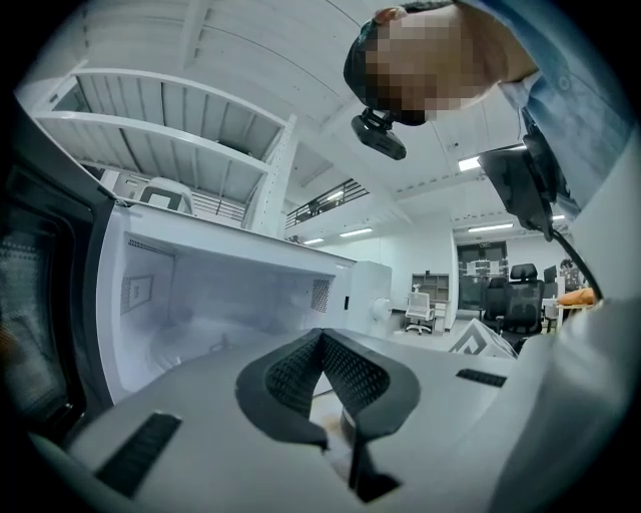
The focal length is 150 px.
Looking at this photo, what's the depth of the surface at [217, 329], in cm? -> 32.4
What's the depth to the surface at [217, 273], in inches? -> 13.6
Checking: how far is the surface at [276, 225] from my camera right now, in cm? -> 118.6
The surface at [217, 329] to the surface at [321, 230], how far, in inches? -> 203.5
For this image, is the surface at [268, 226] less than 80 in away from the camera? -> yes
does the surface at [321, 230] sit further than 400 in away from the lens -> no
